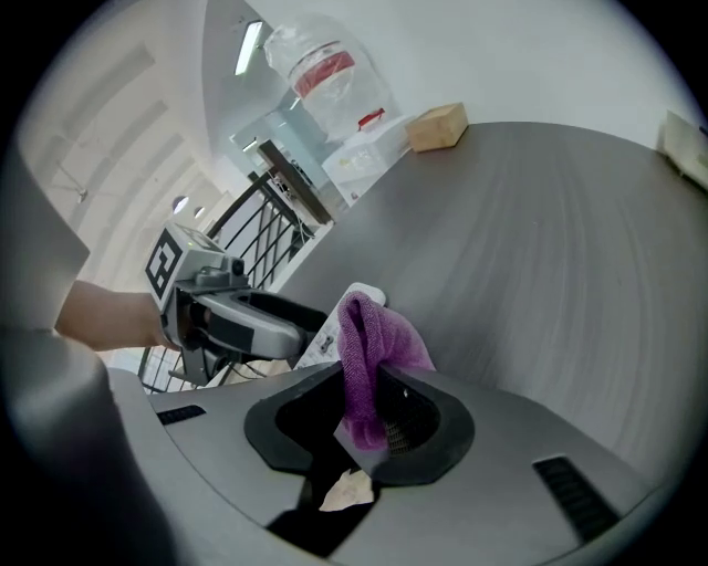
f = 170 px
I'm trying to figure out if the spot at pixel 435,264 or the cloth @ 371,353 is closer to the camera. Which?
The cloth @ 371,353.
The spot at pixel 310,203 is how far from the camera?
~185.0 centimeters.
Depth of the spot at pixel 374,245 from the viewer?
~24.2 centimeters.
Checking: how far is the spot at pixel 288,138 from the cloth @ 371,353?
~485.8 centimeters.
Report the point-to-point distance between the spot at pixel 310,203 and the spot at pixel 468,349.
~210.6 centimeters.
Tell me the distance from the viewpoint to the spot at pixel 277,148.
~135.4 centimeters.
Can you tell if the spot at pixel 288,138 is closer to the camera than the spot at pixel 336,135? (Y/N)
N.
